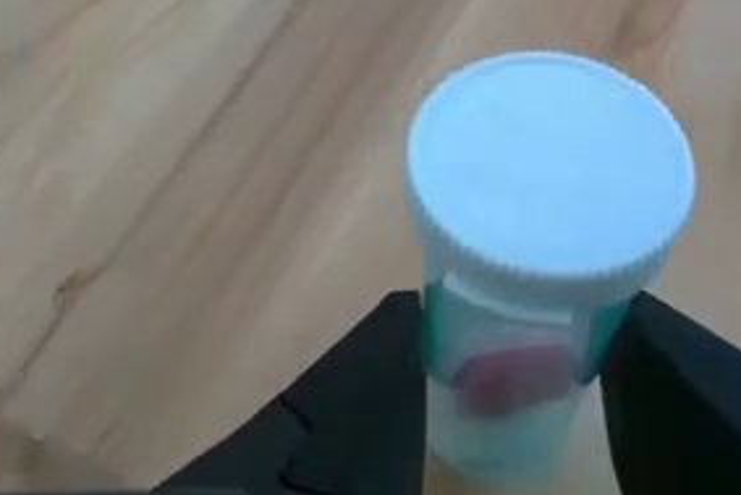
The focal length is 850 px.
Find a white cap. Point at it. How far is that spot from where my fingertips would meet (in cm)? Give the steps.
Where the fingertips would meet: at (508, 329), depth ~ 11.0 cm
White cap: at (553, 163), depth ~ 7.7 cm
Forward = object depth - fingertip depth = 7.7 - 11.0 = -3.3 cm
Right of the fingertips ~ 0.1 cm
Down from the fingertips ~ -2.1 cm
Straight-line distance = sqrt(forward**2 + right**2 + down**2) = sqrt((-3.3)**2 + 0.1**2 + (-2.1)**2) = 3.9 cm
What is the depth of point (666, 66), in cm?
17.8
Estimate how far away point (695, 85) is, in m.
0.175
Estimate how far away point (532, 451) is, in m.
0.121
